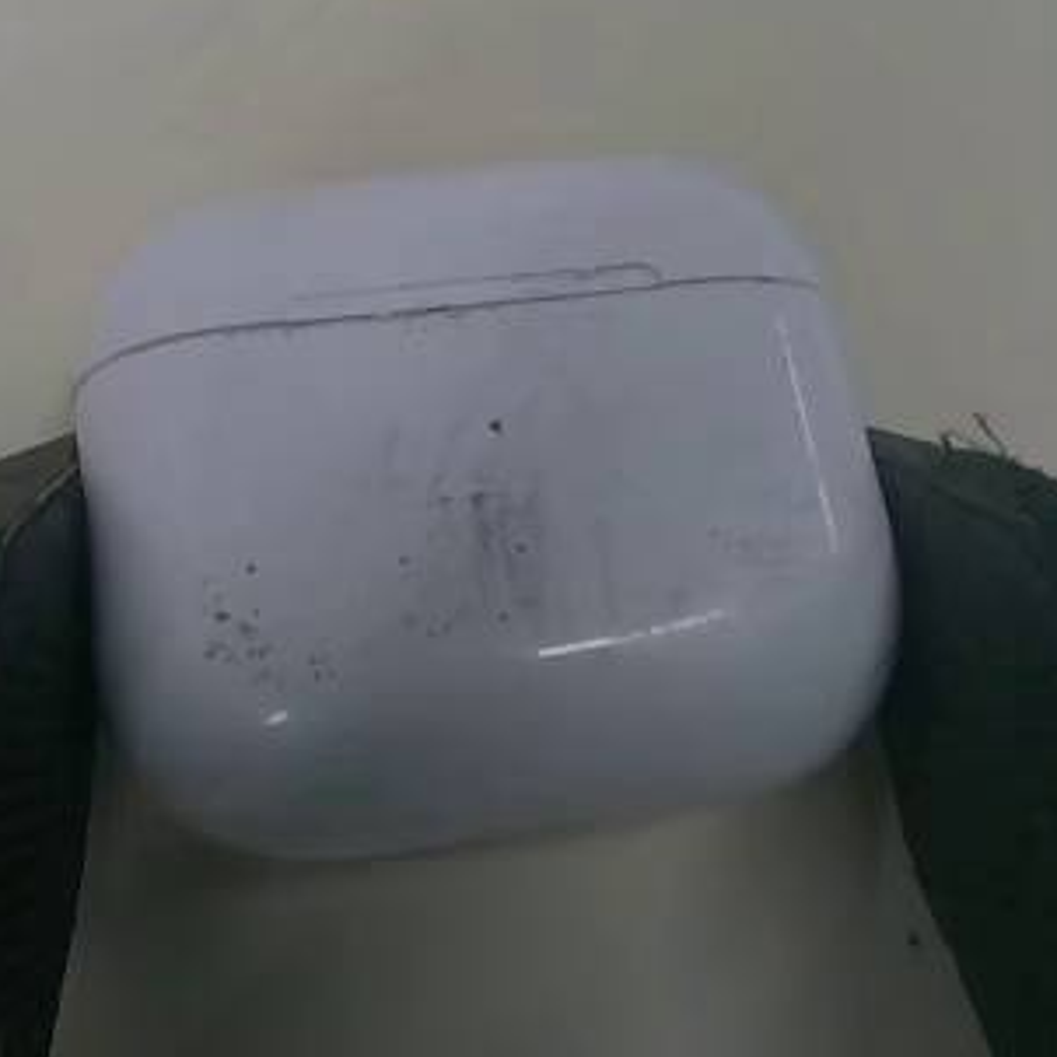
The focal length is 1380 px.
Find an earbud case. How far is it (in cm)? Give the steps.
Pixel: (491, 502)
Endpoints: (96, 562), (864, 447)
Span in the image = sqrt((864 - 96)^2 + (562 - 447)^2) = 777 px
Physical span: about 4.8 cm
Distance = focal length * physical span / span in the image = 1380 * 4.8 / 777 = 8.5 cm
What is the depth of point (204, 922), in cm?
9.0
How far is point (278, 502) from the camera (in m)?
0.080
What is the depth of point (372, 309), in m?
0.085
